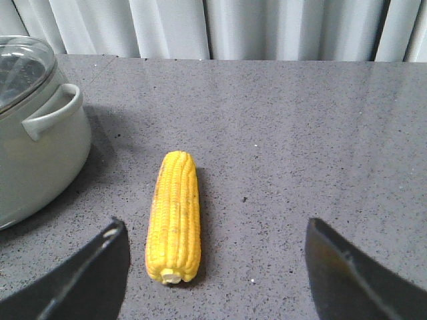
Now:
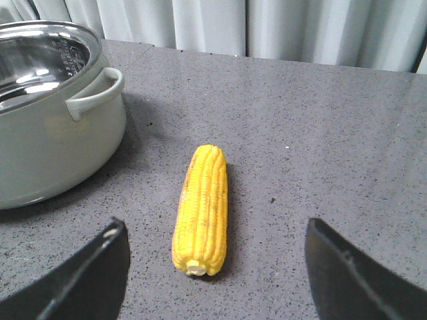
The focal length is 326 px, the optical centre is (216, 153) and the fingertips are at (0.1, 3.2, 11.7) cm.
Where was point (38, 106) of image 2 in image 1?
out of view
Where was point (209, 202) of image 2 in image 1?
[179, 208]
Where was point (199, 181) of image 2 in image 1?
[169, 188]
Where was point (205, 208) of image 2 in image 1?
[175, 215]
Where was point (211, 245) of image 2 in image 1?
[183, 251]
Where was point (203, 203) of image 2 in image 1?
[173, 210]
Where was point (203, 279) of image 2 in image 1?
[181, 286]
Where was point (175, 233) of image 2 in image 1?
[147, 244]
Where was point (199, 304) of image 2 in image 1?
[178, 311]
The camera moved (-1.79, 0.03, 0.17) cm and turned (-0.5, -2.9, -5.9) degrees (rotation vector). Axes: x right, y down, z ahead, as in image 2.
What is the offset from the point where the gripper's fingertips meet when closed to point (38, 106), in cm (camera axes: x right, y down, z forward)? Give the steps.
Match in image 1: out of view, so can't triangulate
Estimated depth ≈ 30.8 cm
Right of the camera ≈ -16.6 cm
Down from the camera ≈ -4.4 cm
From the fingertips = (right, down, depth) - fingertips = (-16.6, -4.4, 30.8) - (0.1, 3.2, 11.7) = (-16.7, -7.6, 19.1) cm
Between the fingers? no
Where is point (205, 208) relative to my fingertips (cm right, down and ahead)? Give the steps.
Match in image 1: (175, 215)
Lens distortion: small
Without the rotation = (175, 215) rotated by (0.5, 2.9, 5.9) degrees = (186, 208)
Shift in x = 186 - 205 = -19 px
Pixels from centre = 186 - 216 = -30 px
Depth = (focal length * move right - pixels from centre * move ahead) / shift = (326 * (-1.79) - (-30) * 0.17) / (-19) = (-583.54 - (-5.1)) / (-19) = -578.44 / (-19) = 30.4 cm
Right of the camera = (x - centre x) * depth / focal length = (205 - 216) * 30.4 / 326 = -1.0 cm
Down from the camera = (y - centre y) * depth / focal length = (208 - 153) * 30.4 / 326 = 5.1 cm
From the fingertips = (right, down, depth) - fingertips = (-1.0, 5.1, 30.4) - (0.1, 3.2, 11.7) = (-1.1, 1.9, 18.7) cm
Between the fingers? no
